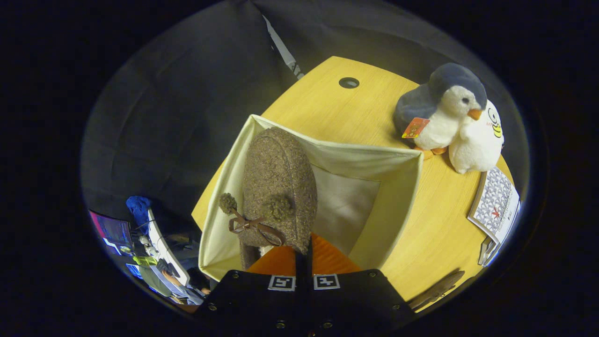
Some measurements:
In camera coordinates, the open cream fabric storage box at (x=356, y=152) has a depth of 0.14 meters.
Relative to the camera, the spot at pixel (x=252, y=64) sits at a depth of 0.47 meters.
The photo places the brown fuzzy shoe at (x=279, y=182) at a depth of 0.12 meters.
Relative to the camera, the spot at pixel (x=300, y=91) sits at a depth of 0.37 meters.
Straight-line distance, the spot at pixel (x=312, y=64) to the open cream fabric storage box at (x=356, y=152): 0.75 meters.
